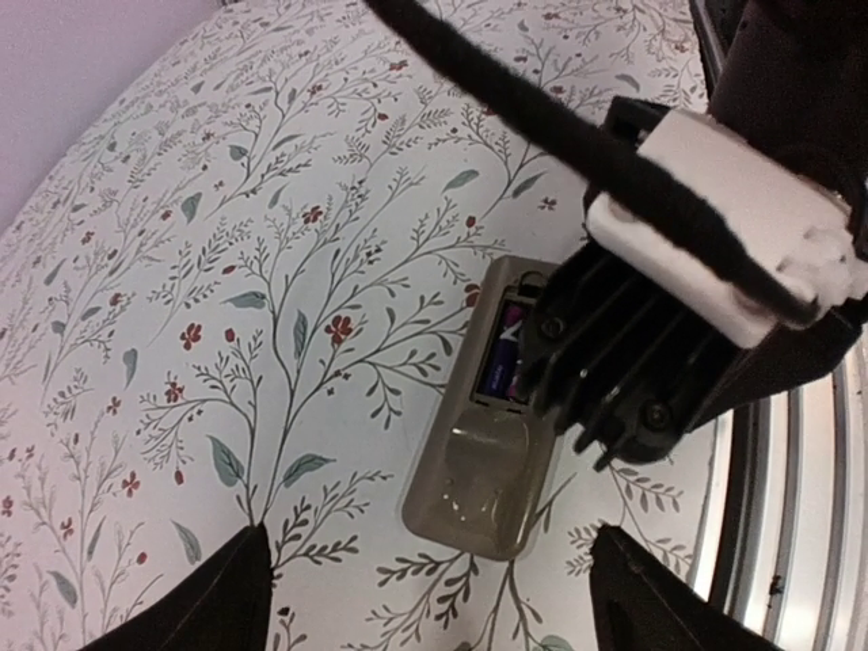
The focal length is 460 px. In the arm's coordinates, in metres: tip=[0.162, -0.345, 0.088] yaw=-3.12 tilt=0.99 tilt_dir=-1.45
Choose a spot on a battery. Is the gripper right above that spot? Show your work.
Battery: pixel (502, 360)
Spot straight below the gripper: (466, 560)
Offset right in the picture ≈ 0.019 m
Offset up in the picture ≈ 0.078 m
Picture right, in the arm's axes = (cos(yaw), sin(yaw)) = (cos(-3.12), sin(-3.12)) = (-1.000, -0.022)
Picture up, in the arm's axes = (-sin(yaw), cos(yaw)) = (0.022, -1.000)
Move = offset right × picture right + offset up × picture up = 0.019 × (-1.000, -0.022) + 0.078 × (0.022, -1.000) = (-0.017, -0.078) m
Goal = tip + move = (0.162, -0.345) + (-0.017, -0.078) = (0.145, -0.423) m
Length of the move = √((-0.017)² + (-0.078)²) = 0.080 m
Lined up (within 0.02 m)? 0.080 ≥ 0.02, so no
